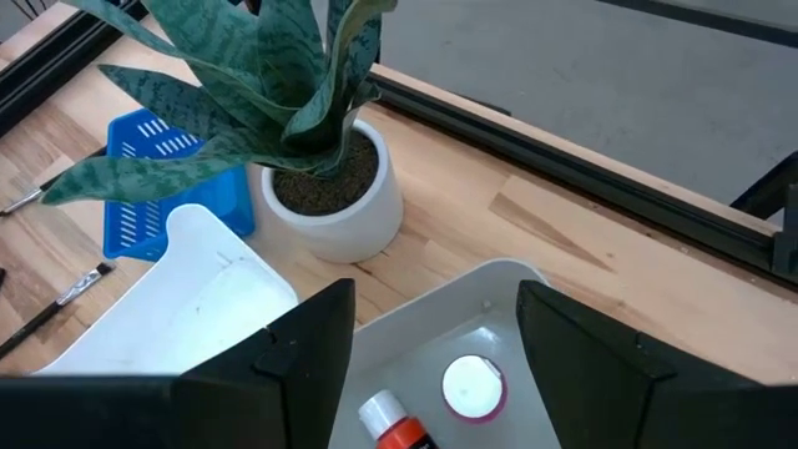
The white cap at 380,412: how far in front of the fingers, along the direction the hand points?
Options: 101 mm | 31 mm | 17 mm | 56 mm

101 mm

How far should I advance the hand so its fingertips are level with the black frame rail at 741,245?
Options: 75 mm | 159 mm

159 mm

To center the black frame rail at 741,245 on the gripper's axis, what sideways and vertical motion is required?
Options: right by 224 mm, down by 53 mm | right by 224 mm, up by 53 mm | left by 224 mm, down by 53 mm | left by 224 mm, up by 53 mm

right by 224 mm, down by 53 mm

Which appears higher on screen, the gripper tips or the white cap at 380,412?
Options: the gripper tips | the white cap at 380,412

the gripper tips

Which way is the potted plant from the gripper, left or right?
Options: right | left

left

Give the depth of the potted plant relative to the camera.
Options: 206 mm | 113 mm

206 mm

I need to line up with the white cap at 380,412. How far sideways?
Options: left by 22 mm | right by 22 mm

left by 22 mm

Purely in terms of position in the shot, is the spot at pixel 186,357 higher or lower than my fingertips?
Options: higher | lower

lower

